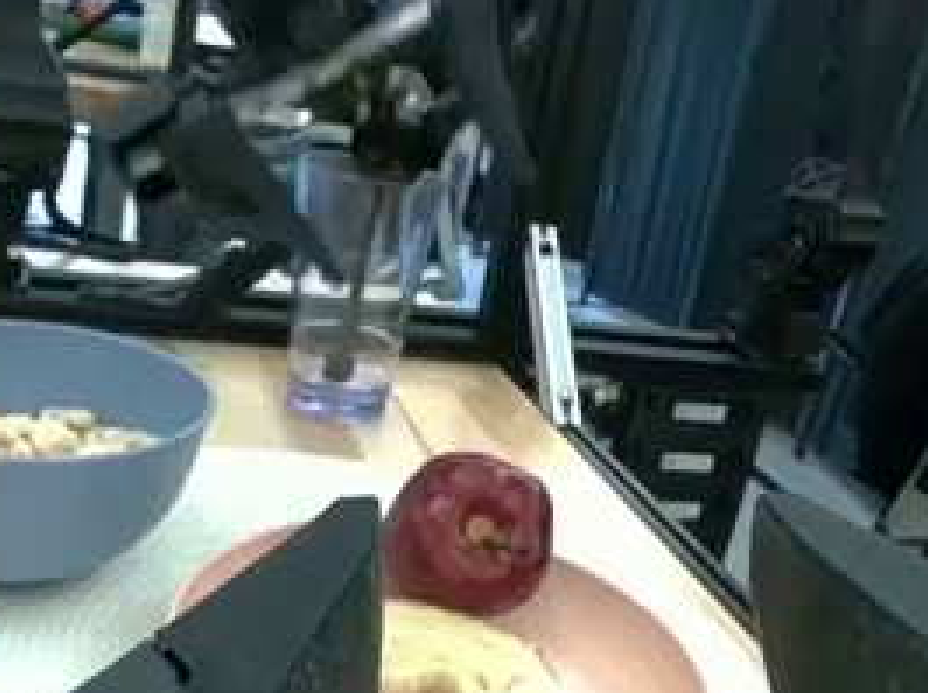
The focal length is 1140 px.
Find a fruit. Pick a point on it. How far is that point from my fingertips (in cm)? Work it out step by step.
Where the fingertips would meet: pixel (571, 551), depth ≈ 11.0 cm
Fruit: pixel (467, 526), depth ≈ 42.5 cm
Ahead = object depth - fingertip depth = 42.5 - 11.0 = 31.5 cm
Right of the fingertips ≈ -1.0 cm
Down from the fingertips ≈ 4.6 cm
Straight-line distance = sqrt(ahead^2 + right^2 + down^2) = sqrt(31.5^2 + (-1.0)^2 + 4.6^2) = 31.8 cm
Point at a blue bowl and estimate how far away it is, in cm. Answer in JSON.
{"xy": [1, 519], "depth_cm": 39.2}
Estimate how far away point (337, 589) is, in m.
0.083
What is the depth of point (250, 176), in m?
0.428
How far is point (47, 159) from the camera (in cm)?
69.4
